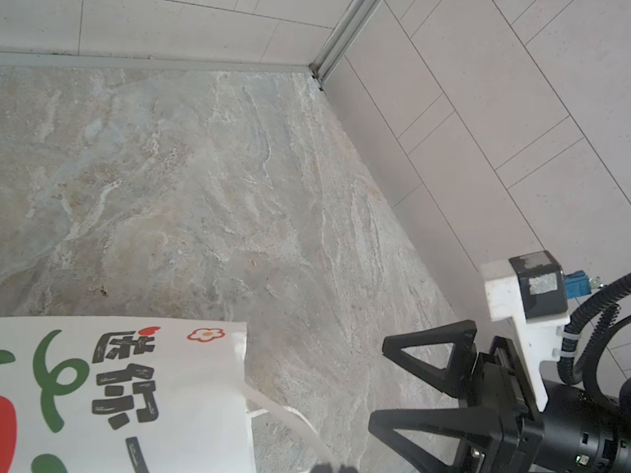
Question: What distance separates point x=527, y=453 from the camera?
Answer: 8.3 inches.

Question: Range to point x=84, y=216?
Answer: 16.5 inches.

Question: Tell me if point x=547, y=149 is beyond 30 inches from the camera.
Answer: No.

Question: Let me know the depth of point x=352, y=221.
Answer: 26.1 inches.

Question: How far away from the viewer does point x=274, y=99 sit?
Answer: 27.3 inches.

Question: Need depth of point x=230, y=108 from the camera.
Answer: 24.4 inches.

Question: Camera distance of point x=471, y=113?
Answer: 27.6 inches.

Question: Based on this photo, what's the distance between point x=230, y=108 and point x=547, y=149?
Answer: 20.5 inches.

